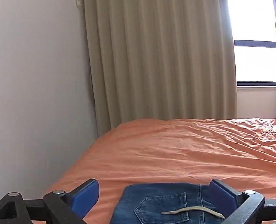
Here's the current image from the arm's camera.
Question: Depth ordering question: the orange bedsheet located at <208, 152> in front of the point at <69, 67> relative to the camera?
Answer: yep

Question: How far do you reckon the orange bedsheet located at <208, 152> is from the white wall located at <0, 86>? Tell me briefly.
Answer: 1.07 m

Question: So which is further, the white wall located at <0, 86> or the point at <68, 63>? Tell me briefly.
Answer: The point at <68, 63> is further.

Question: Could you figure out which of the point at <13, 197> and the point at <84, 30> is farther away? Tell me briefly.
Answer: I'd go with the point at <84, 30>.

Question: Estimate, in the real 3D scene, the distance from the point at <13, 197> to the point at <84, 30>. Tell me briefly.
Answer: About 2.11 m, straight-line.

